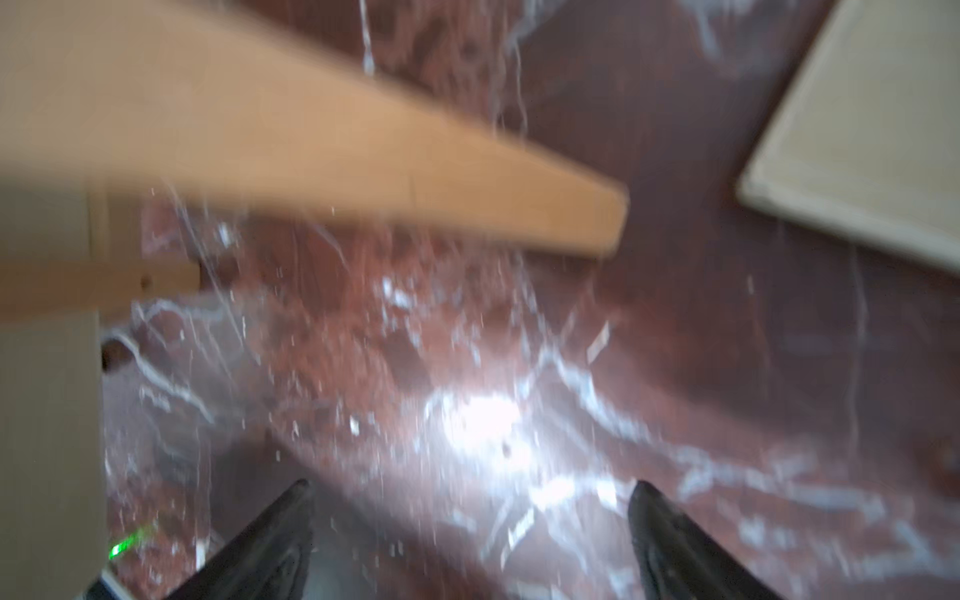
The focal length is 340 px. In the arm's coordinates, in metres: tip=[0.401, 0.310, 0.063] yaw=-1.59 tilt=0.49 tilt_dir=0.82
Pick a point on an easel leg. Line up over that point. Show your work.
Easel leg: pixel (415, 172)
Going straight down, the gripper lands at: (516, 414)
Gap right in the image ≈ -0.001 m
Gap up in the image ≈ 0.076 m
Image right, in the arm's axes = (cos(yaw), sin(yaw)) = (cos(-1.59), sin(-1.59)) = (-0.019, -1.000)
Image up, in the arm's axes = (-sin(yaw), cos(yaw)) = (1.000, -0.019)
Move = gap right * image right + gap up * image up = -0.001 * (-0.019, -1.000) + 0.076 * (1.000, -0.019) = (0.076, 0.000) m
New position = tip + move = (0.401, 0.310) + (0.076, 0.000) = (0.477, 0.310) m
Distance to move = sqrt(0.076^2 + 0.000^2) = 0.076 m
Lined up to begin with (within 0.02 m)? 0.076 >= 0.02, so no
